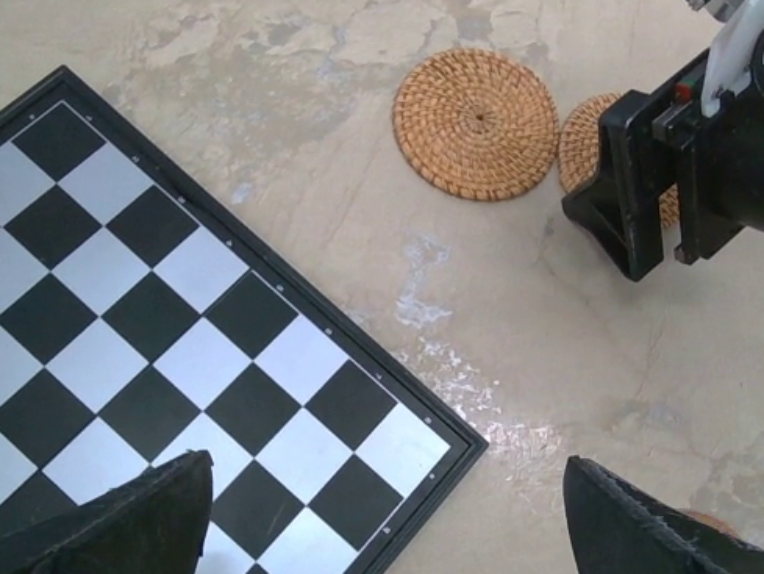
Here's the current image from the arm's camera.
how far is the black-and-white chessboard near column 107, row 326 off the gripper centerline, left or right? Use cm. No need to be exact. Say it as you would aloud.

left fifteen centimetres

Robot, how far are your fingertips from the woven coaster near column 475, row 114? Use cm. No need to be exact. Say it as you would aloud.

thirty centimetres

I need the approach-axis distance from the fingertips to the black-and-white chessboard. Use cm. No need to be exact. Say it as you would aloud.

fourteen centimetres

